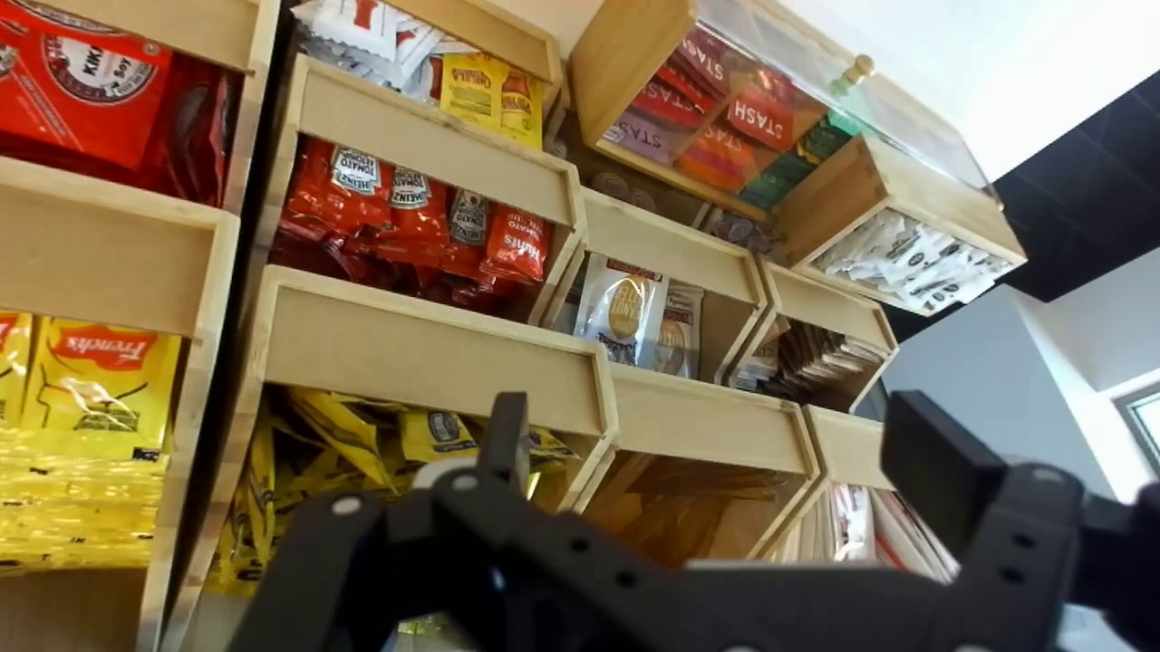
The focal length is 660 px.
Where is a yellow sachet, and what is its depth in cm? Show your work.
Location: (102, 372)
Opposite edges: (89, 457), (109, 327)
Span in pixels = √((109 − 89)² + (457 − 327)²) = 132 px
Physical span ≈ 4.3 cm
Depth = focal length × physical span / span in pixels = 660 × 4.3 / 132 = 21.5 cm
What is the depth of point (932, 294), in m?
0.529
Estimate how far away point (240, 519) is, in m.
0.250
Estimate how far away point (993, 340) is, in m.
2.164
